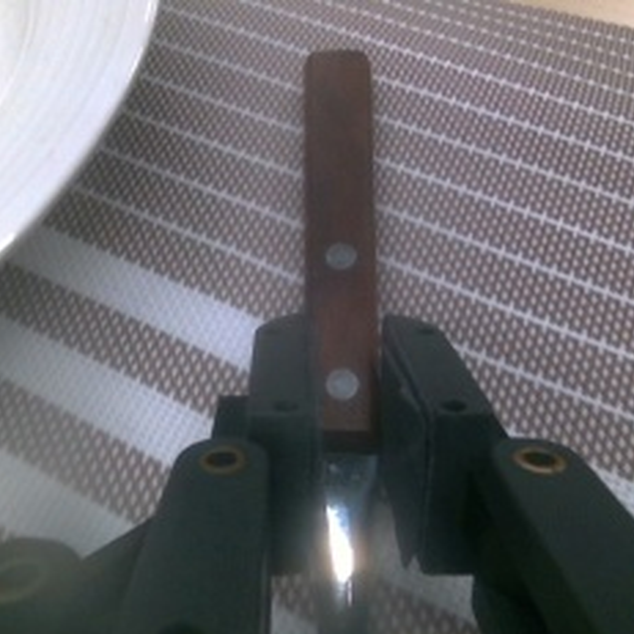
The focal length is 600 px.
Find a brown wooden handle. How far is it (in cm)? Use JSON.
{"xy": [336, 75], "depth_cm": 13.5}
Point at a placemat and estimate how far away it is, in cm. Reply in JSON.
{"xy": [588, 144], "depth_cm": 14.2}
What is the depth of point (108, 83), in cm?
10.1
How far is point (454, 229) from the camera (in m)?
0.130
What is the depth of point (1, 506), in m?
0.104
